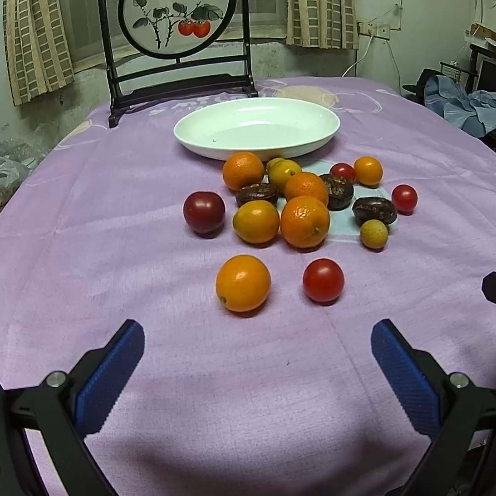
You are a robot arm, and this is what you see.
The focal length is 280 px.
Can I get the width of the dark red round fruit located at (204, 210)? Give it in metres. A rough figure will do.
0.04
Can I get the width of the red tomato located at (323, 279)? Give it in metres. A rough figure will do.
0.03
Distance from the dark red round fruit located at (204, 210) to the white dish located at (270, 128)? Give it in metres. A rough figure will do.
0.27
